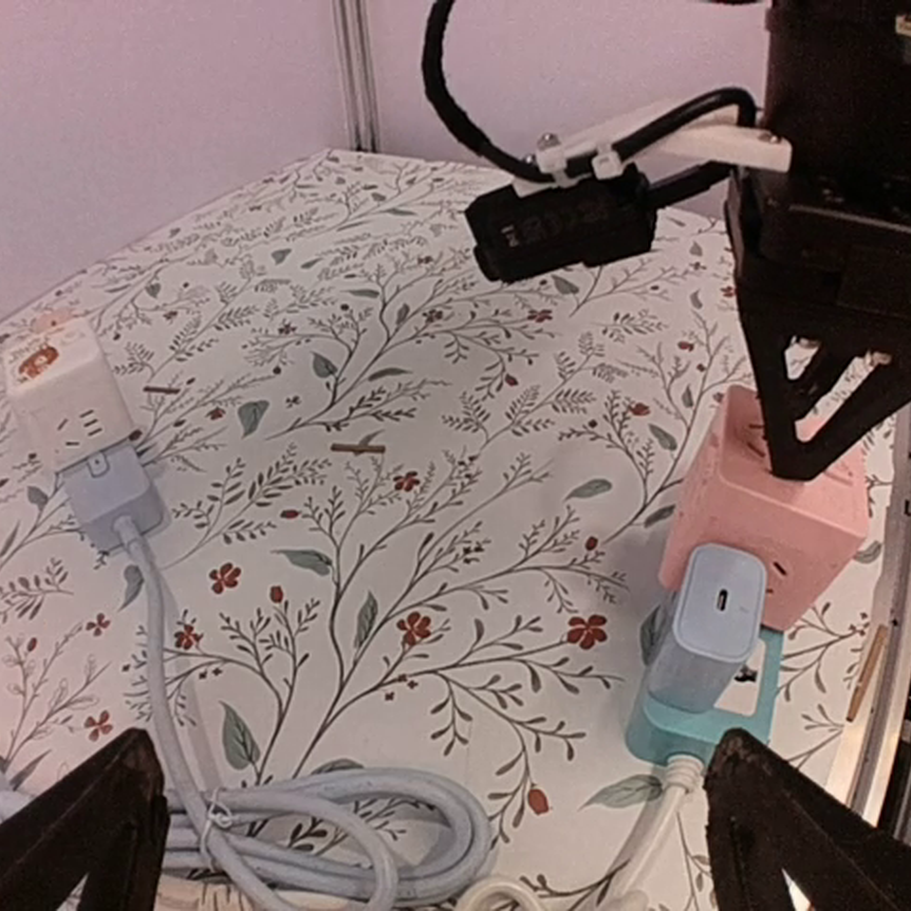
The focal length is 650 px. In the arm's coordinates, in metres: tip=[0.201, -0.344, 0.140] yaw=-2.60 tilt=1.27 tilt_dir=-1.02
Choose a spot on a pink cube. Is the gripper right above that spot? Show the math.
Pink cube: pixel (799, 526)
Where the gripper would land: (452, 894)
Offset right in the picture ≈ 0.117 m
Offset up in the picture ≈ 0.087 m
Picture right, in the arm's axes = (cos(yaw), sin(yaw)) = (cos(-2.60), sin(-2.60)) = (-0.857, -0.516)
Picture up, in the arm's axes = (-sin(yaw), cos(yaw)) = (0.516, -0.857)
Move = offset right · picture right + offset up · picture up = 0.117 · (-0.857, -0.516) + 0.087 · (0.516, -0.857) = (-0.055, -0.135) m
Goal = tip + move = (0.201, -0.344) + (-0.055, -0.135) = (0.146, -0.479) m
Distance to move = √((-0.055)² + (-0.135)²) = 0.146 m
Lined up (within 0.02 m)? 0.146 ≥ 0.02, so no
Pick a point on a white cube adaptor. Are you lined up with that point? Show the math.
White cube adaptor: pixel (61, 384)
Where the gripper would land: (452, 894)
Offset right in the picture ≈ -0.191 m
Offset up in the picture ≈ 0.202 m
Picture right, in the arm's axes = (cos(yaw), sin(yaw)) = (cos(-2.60), sin(-2.60)) = (-0.857, -0.516)
Picture up, in the arm's axes = (-sin(yaw), cos(yaw)) = (0.516, -0.857)
Move = offset right · picture right + offset up · picture up = -0.191 · (-0.857, -0.516) + 0.202 · (0.516, -0.857) = (0.268, -0.075) m
Goal = tip + move = (0.201, -0.344) + (0.268, -0.075) = (0.469, -0.419) m
Distance to move = √(0.268² + (-0.075)²) = 0.278 m
Lined up (within 0.02 m)? 0.278 ≥ 0.02, so no
